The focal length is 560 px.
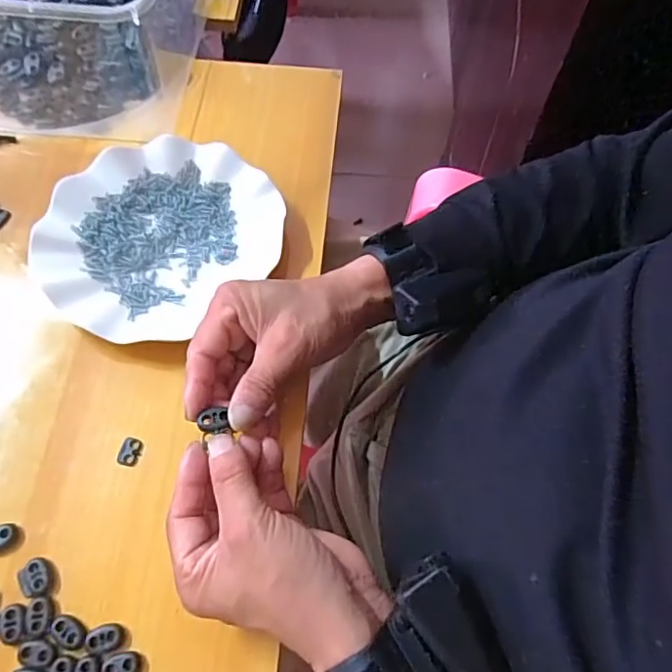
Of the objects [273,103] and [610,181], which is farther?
[273,103]

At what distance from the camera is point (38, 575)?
33.9 centimetres

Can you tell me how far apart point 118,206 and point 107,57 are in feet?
0.55

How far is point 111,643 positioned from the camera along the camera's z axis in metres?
0.33

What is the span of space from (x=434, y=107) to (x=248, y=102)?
0.84 meters

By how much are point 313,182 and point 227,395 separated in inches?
8.64

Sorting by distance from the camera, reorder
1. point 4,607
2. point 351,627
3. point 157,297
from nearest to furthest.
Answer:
point 351,627 → point 4,607 → point 157,297

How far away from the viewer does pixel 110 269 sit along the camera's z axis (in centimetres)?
43.0

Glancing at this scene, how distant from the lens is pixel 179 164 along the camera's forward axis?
46.4 centimetres

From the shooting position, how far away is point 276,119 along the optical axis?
0.52m

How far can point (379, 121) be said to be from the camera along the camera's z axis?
1213mm

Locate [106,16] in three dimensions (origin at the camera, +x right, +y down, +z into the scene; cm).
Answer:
(-14.5, -20.3, 35.2)

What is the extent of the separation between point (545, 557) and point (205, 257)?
31.5 cm

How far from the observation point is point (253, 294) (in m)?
0.34

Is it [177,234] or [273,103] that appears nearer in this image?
[177,234]

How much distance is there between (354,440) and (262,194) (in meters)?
0.21

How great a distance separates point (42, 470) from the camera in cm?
37.2

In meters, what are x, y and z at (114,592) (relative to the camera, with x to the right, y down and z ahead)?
(-0.135, 0.157, 0.340)

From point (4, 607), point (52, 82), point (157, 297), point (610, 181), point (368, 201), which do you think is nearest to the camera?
point (4, 607)

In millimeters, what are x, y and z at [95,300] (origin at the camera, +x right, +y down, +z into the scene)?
(-178, -26, 412)

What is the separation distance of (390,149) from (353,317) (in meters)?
0.90

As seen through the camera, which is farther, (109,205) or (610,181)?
(109,205)

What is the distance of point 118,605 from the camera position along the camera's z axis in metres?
0.34
